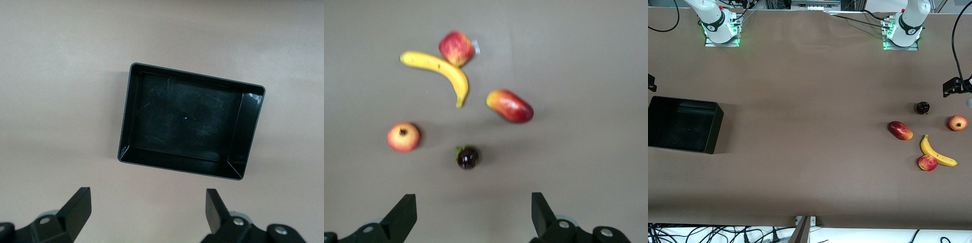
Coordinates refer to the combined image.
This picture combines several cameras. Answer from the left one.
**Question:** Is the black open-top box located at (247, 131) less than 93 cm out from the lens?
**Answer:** yes

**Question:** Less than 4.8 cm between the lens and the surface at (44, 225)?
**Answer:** no

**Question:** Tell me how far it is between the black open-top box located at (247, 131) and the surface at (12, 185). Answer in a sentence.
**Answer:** The black open-top box located at (247, 131) and the surface at (12, 185) sit about 70.8 cm from each other.

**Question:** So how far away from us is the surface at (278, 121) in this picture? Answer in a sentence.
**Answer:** Along the camera's viewing axis, the surface at (278, 121) is 57.4 cm out.

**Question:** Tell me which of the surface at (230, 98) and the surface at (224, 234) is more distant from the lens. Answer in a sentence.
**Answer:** Between the surface at (230, 98) and the surface at (224, 234), the more distant from the lens is the surface at (230, 98).

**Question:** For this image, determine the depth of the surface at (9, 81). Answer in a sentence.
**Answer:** Looking through the camera, the surface at (9, 81) is about 54.5 cm away.

